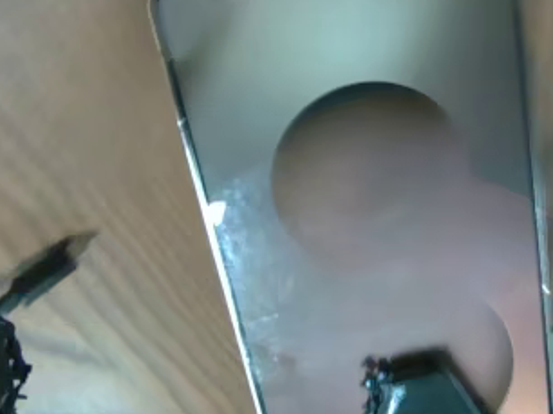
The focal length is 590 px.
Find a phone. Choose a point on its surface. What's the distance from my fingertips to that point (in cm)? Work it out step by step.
Where the fingertips would meet: pixel (306, 364), depth ≈ 9.5 cm
Phone: pixel (346, 58), depth ≈ 12.1 cm
Forward = object depth − fingertip depth = 12.1 − 9.5 = 2.6 cm
Right of the fingertips ≈ 0.8 cm
Down from the fingertips ≈ -5.4 cm
Total distance = √(forward² + right² + down²) = √(2.6² + 0.8² + (-5.4)²) = 6.0 cm
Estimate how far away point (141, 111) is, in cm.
19.9
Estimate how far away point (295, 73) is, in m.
0.12
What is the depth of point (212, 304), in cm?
28.3
